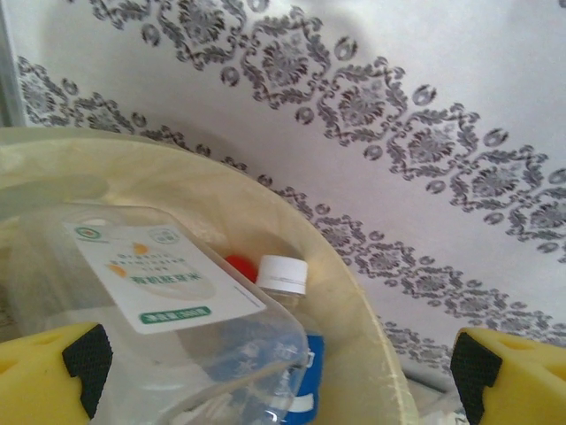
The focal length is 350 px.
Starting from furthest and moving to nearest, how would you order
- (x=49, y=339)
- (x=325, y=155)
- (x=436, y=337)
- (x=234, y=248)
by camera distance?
(x=436, y=337), (x=325, y=155), (x=234, y=248), (x=49, y=339)

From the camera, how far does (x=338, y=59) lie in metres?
0.22

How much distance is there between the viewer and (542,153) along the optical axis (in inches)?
9.30

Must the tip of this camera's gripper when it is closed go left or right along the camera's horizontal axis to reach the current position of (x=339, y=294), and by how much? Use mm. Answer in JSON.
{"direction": "right", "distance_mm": 37}

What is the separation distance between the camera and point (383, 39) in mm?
206

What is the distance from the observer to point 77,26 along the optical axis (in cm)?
24.3

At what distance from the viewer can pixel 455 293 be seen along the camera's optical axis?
14.71 inches

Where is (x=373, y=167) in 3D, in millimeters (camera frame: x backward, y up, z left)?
(-277, 38, -77)

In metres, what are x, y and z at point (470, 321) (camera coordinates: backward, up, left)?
(-0.406, -0.125, -0.228)

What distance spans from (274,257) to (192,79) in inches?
5.69

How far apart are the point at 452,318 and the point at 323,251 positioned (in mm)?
287

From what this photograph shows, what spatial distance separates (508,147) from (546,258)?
0.14 metres

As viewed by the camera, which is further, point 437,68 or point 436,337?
point 436,337

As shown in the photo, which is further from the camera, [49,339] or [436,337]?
[436,337]

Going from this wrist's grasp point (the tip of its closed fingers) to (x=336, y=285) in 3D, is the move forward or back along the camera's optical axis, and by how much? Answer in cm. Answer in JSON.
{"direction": "forward", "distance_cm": 11.8}

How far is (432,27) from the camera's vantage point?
0.20 metres

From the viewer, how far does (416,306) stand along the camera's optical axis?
1.340 ft

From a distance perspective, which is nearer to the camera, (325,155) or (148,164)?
(148,164)

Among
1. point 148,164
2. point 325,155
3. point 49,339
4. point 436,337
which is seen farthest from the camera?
point 436,337

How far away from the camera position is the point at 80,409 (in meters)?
0.08

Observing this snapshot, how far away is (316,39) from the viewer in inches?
8.47

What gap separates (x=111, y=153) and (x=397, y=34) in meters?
0.18

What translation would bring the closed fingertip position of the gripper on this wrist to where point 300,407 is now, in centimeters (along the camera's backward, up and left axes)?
(-8.8, -6.7, -1.1)

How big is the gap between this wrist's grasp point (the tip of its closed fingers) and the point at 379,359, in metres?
0.12

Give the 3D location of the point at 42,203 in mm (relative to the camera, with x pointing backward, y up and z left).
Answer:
(-197, 7, 134)

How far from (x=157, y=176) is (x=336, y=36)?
0.454 feet

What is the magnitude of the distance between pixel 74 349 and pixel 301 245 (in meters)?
0.15
